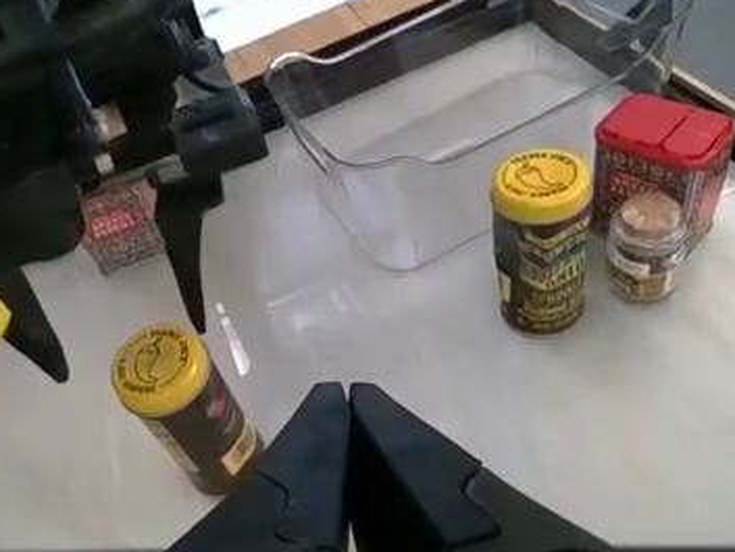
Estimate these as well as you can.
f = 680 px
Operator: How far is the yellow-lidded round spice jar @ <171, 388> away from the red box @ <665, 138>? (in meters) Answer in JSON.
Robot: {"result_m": 0.305}
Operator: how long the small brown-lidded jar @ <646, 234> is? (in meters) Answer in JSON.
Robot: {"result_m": 0.064}
